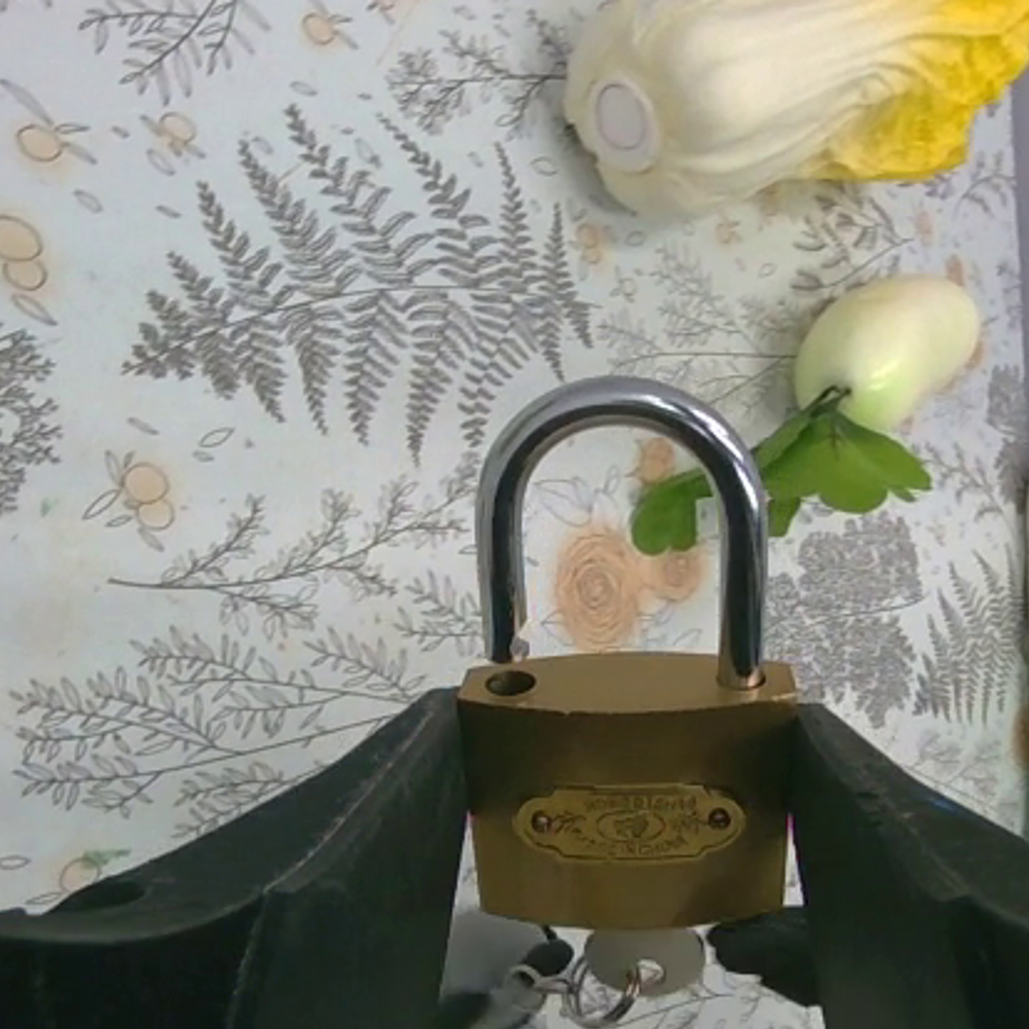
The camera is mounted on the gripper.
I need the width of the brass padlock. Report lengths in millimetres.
38 millimeters

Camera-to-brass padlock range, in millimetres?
132 millimeters

